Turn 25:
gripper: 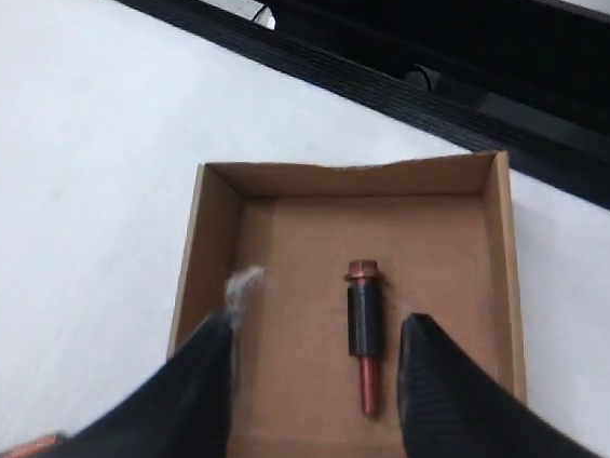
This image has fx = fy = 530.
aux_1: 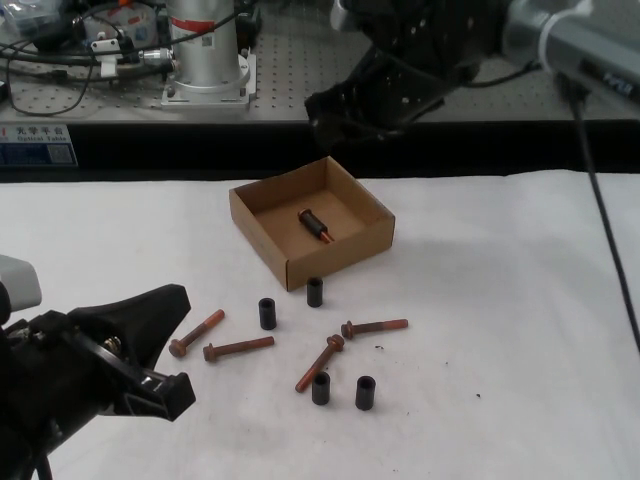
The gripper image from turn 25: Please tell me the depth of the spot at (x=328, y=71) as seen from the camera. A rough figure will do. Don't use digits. Thirty-one centimetres
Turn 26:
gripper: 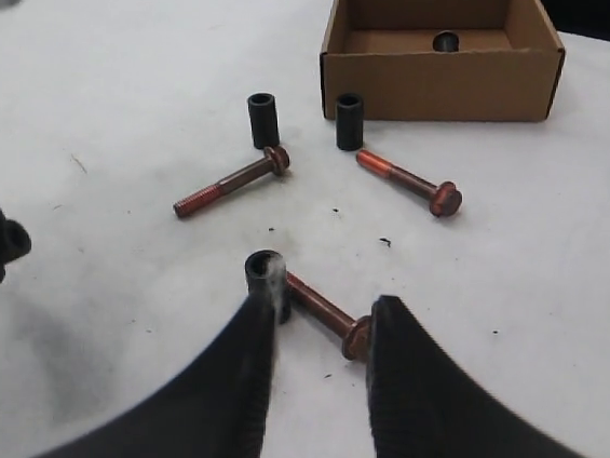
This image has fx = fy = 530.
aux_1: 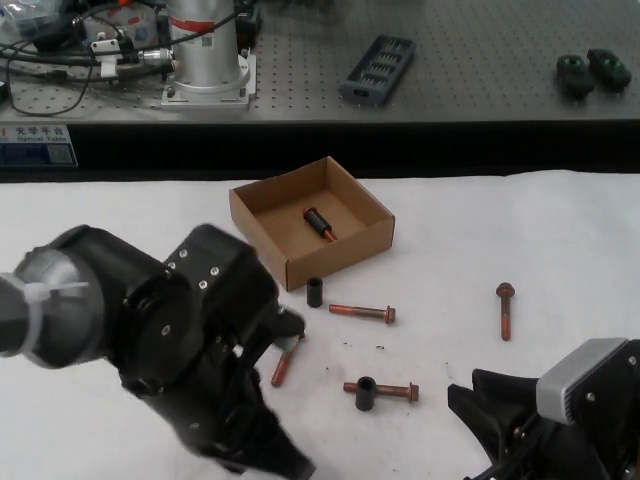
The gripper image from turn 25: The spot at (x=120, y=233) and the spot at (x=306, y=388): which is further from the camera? The spot at (x=120, y=233)
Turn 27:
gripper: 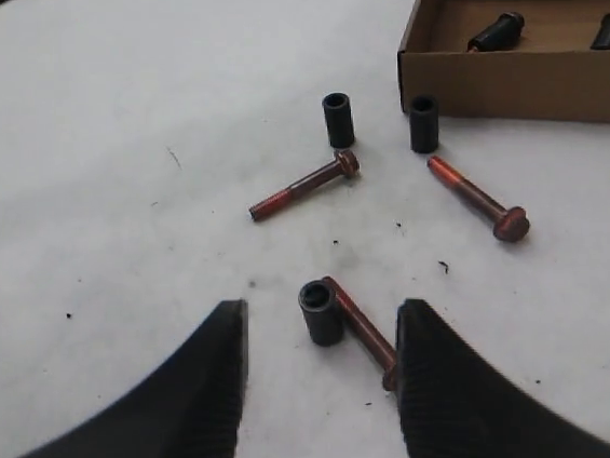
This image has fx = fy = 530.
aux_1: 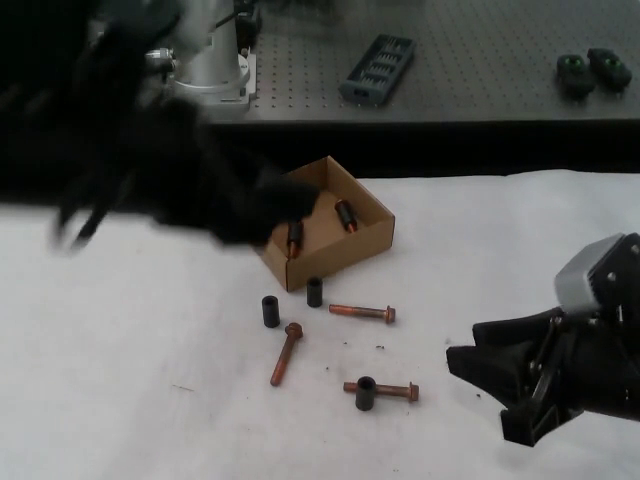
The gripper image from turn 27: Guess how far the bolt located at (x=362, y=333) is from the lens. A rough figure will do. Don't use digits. Twenty-five centimetres
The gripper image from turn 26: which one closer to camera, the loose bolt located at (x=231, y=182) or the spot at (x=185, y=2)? The loose bolt located at (x=231, y=182)
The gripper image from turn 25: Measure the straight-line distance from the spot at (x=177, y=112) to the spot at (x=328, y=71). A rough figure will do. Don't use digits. Ten centimetres
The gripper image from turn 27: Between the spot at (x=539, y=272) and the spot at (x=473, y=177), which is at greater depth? The spot at (x=473, y=177)
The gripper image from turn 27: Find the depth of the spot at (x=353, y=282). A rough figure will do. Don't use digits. Twenty-seven centimetres
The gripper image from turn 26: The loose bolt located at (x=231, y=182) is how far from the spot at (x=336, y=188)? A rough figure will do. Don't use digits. Six centimetres
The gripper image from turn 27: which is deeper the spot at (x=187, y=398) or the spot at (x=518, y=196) The spot at (x=518, y=196)
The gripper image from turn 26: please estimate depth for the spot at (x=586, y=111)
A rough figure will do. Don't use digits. Thirty-five centimetres
